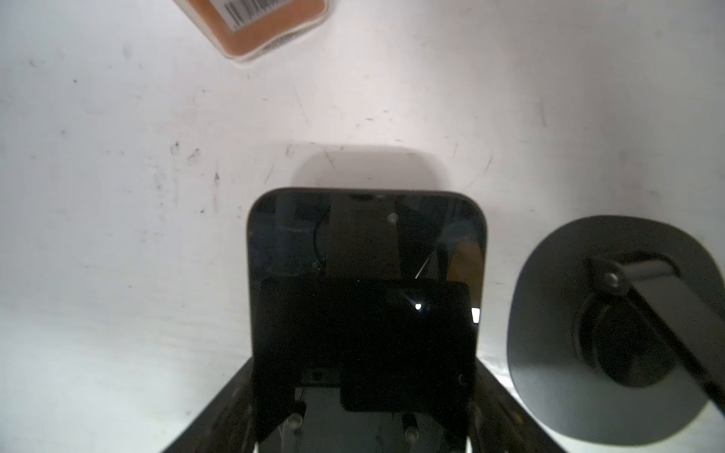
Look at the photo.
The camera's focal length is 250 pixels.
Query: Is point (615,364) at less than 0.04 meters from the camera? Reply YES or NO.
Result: NO
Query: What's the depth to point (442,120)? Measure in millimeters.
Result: 94 millimeters
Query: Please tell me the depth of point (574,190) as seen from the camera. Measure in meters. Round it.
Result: 0.10 meters
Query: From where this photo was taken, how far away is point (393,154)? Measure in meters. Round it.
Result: 0.09 meters
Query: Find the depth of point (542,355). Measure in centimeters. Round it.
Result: 10 centimeters
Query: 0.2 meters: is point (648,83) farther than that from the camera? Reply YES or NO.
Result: NO
